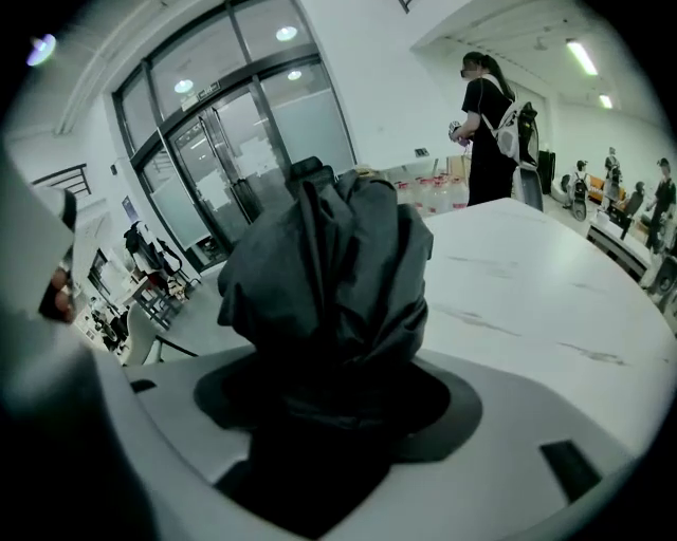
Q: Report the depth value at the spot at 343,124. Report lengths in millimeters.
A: ~1786 millimeters
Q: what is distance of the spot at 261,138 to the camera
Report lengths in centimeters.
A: ~174.0 centimeters
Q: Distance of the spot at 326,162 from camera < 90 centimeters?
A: nope
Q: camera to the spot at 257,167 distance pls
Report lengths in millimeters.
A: ~1956 millimeters
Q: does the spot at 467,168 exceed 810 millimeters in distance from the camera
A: yep
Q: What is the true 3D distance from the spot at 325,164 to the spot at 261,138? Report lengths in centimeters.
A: ~98.0 centimeters
